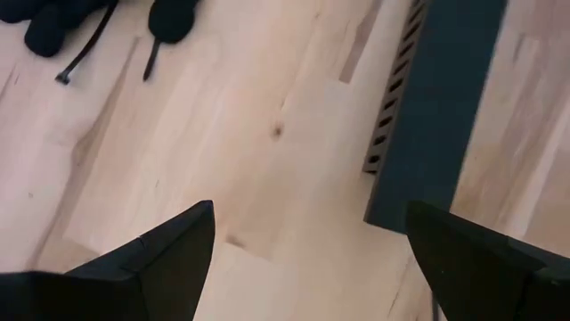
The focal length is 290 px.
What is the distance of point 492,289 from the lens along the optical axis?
6.7 cm

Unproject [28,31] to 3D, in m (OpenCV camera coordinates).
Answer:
(-0.207, -0.105, 0.228)

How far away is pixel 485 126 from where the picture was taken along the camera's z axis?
241 mm

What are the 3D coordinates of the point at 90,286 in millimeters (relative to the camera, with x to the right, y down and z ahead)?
(-32, 20, 46)

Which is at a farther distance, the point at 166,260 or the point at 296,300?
the point at 296,300

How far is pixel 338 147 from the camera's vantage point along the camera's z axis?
23.9cm

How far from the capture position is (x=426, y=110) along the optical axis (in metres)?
0.186

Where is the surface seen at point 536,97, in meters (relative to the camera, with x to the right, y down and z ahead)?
(0.212, -0.056, 0.242)

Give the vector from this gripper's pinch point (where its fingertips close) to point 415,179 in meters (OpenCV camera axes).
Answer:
(0.072, -0.009, 0.074)

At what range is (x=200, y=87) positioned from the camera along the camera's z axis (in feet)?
0.788

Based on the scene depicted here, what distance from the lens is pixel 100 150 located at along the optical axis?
0.778 ft

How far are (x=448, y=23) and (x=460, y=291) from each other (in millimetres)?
177

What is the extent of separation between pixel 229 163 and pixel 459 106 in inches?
6.75

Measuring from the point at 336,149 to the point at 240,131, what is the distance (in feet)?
0.263

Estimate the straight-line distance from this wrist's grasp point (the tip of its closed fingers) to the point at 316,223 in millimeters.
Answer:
131

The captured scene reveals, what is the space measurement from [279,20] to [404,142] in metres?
0.148

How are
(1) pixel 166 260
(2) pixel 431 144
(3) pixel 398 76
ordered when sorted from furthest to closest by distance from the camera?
(3) pixel 398 76 > (2) pixel 431 144 > (1) pixel 166 260

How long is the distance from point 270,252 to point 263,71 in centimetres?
14.9

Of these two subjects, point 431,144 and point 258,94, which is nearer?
point 431,144

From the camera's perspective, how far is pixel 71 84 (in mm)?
239

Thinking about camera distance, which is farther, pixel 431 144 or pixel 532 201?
pixel 532 201

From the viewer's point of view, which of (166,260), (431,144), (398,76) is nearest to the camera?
(166,260)

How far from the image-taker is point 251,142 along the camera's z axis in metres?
0.239

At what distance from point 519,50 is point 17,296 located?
332 millimetres

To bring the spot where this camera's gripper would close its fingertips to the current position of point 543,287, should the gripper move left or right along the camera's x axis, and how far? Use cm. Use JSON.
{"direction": "right", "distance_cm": 4.0}

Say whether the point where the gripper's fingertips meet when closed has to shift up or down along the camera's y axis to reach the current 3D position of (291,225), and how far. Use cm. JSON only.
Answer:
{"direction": "down", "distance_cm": 3.1}

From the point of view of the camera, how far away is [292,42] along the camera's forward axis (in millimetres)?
243
